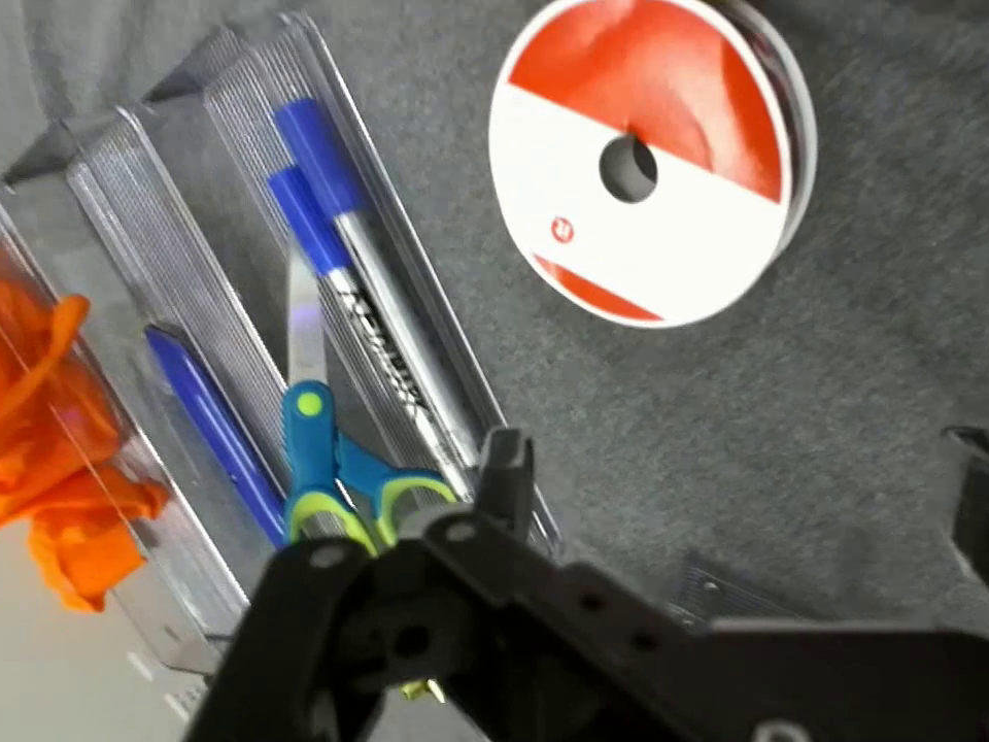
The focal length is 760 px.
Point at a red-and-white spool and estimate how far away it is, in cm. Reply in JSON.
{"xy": [662, 70], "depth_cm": 20.8}
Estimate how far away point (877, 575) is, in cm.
27.9
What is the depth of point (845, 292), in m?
0.239
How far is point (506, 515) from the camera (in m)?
0.125
